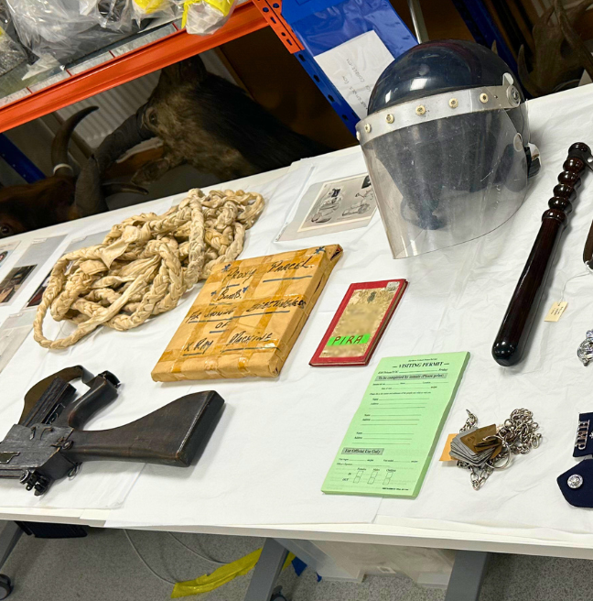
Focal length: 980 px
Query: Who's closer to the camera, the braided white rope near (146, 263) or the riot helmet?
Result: The riot helmet.
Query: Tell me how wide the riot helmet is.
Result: Around 0.8 ft.
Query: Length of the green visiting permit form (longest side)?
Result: Around 0.7 ft.
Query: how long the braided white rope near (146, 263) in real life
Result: Around 1.5 ft.
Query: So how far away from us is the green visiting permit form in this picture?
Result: Around 4.2 ft.
